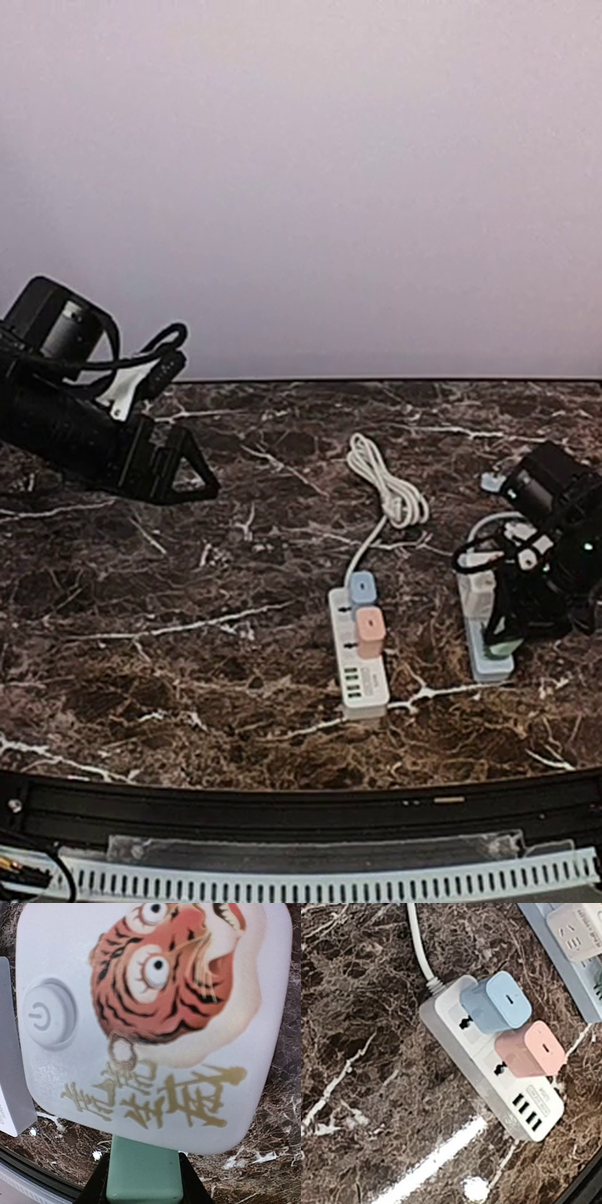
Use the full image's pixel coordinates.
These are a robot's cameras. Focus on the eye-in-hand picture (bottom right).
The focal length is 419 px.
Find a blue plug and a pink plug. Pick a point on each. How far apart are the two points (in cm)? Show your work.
Blue plug: at (496, 1002), depth ≈ 30.3 cm
Pink plug: at (530, 1049), depth ≈ 30.7 cm
Difference across the image ≈ 4.5 cm
Depth difference = 30.7 − 30.3 = 0.4 cm
Straight-line distance = √(difference across the image² + depth difference²) = √(4.5² + 0.4²) = 4.5 cm
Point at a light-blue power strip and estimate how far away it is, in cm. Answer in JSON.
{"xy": [577, 978], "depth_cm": 40.5}
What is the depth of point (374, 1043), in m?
0.337
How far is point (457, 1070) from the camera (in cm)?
36.1
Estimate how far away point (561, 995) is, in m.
0.423
